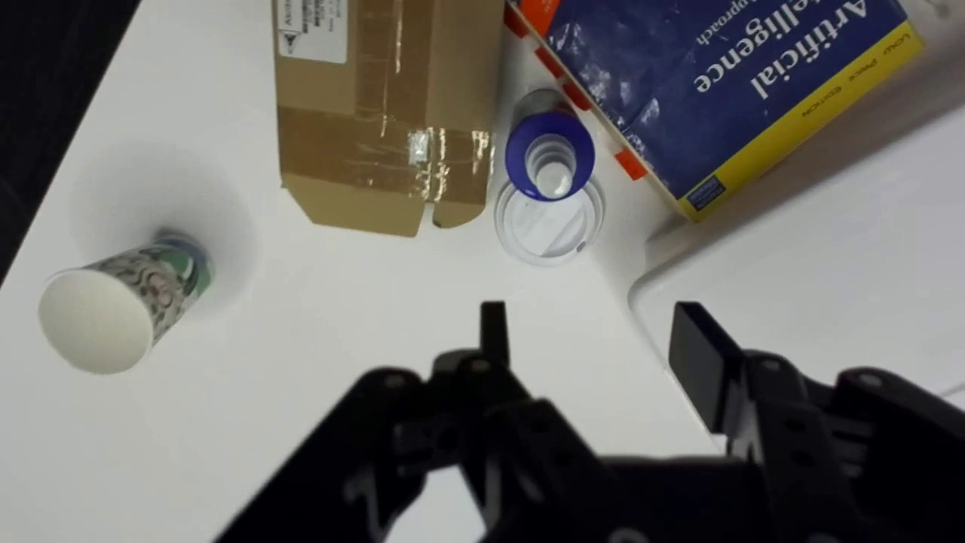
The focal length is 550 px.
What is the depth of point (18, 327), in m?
0.54
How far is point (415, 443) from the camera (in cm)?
11.5
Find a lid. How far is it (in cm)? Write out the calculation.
Pixel: (547, 231)
Edges: (496, 225), (601, 222)
Size in the image = √((601 − 496)² + (225 − 222)²) = 105 px
Physical size ≈ 8.7 cm
Depth = focal length × physical size / size in the image = 550 × 8.7 / 105 = 45.6 cm
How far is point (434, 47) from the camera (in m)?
0.36
